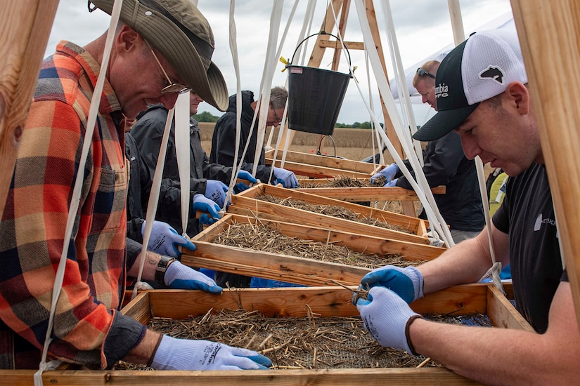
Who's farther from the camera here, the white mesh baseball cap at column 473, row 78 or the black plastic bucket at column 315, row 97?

the black plastic bucket

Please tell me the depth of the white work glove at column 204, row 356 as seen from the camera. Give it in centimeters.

around 121.0 centimeters

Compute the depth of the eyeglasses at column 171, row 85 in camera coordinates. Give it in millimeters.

around 1267 millimeters

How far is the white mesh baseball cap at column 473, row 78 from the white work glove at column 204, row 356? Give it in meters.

around 0.754 meters

